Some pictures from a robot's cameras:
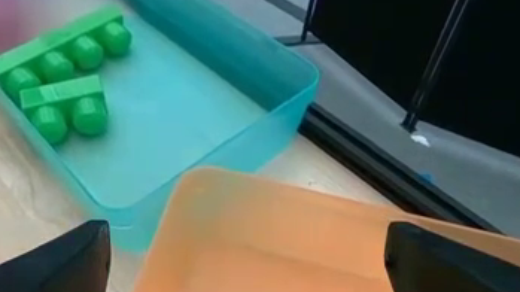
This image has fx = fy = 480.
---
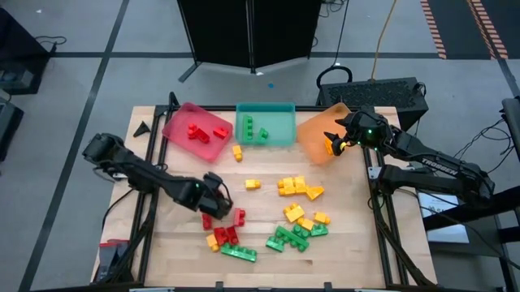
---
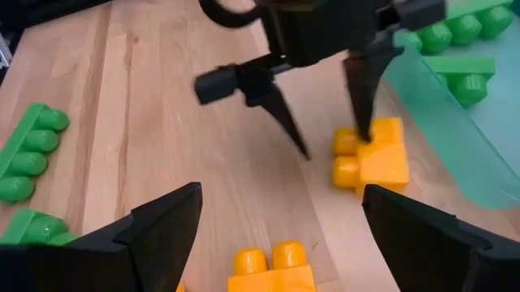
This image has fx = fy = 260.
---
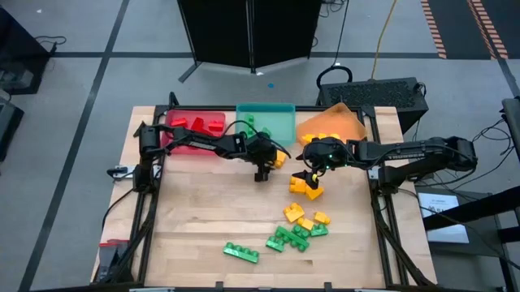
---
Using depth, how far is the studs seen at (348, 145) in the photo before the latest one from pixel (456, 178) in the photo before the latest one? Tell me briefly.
The distance is about 0.10 m.
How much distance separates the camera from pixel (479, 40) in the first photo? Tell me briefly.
Roughly 1.35 m.
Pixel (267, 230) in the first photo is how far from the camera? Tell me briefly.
Pixel (267, 230) in the first photo sits about 0.31 m away.
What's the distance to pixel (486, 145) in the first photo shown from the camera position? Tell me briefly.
The camera is 1.54 m from pixel (486, 145) in the first photo shown.
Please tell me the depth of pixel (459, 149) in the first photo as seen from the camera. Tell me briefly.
I'd say 1.56 m.
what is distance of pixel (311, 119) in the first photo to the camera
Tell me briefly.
Looks like 0.39 m.
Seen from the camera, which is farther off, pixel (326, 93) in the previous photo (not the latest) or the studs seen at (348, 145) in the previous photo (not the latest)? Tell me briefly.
Looks like pixel (326, 93) in the previous photo (not the latest).
